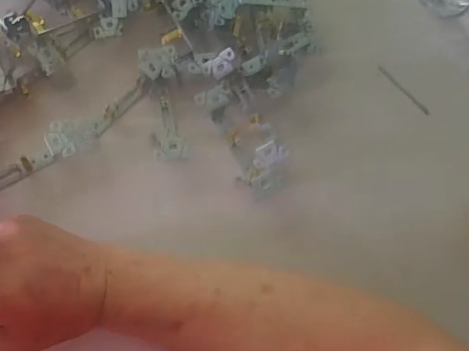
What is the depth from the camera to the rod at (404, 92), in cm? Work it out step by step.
Edge pixels: (377, 65), (429, 115)
True size parallel to the image plane ≈ 6.6 cm
Apparent size = √((429 - 377)² + (115 - 65)²) = 72 px
Focal length ≈ 490 px
Distance = focal length · true size / apparent size = 490 · 6.6 / 72 = 44.9 cm
